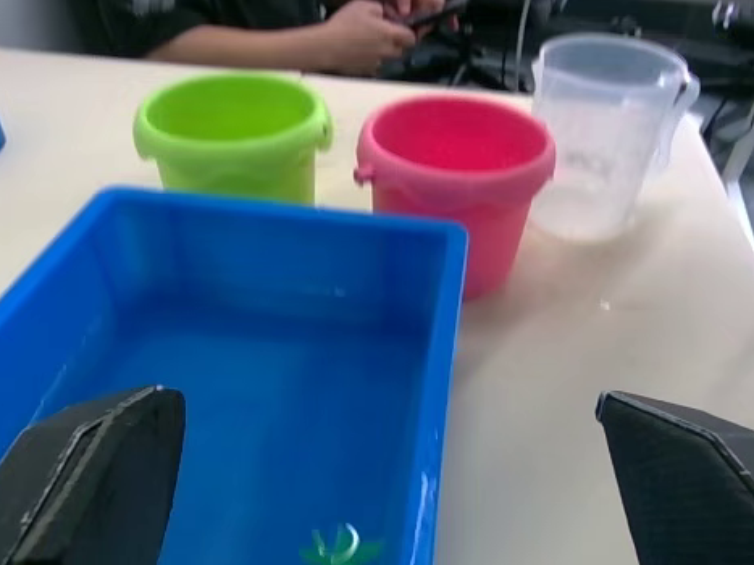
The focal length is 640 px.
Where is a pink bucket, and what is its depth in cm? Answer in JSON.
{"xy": [420, 144], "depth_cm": 40.2}
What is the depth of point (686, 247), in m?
0.447
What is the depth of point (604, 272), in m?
0.428
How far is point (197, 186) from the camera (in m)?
0.337
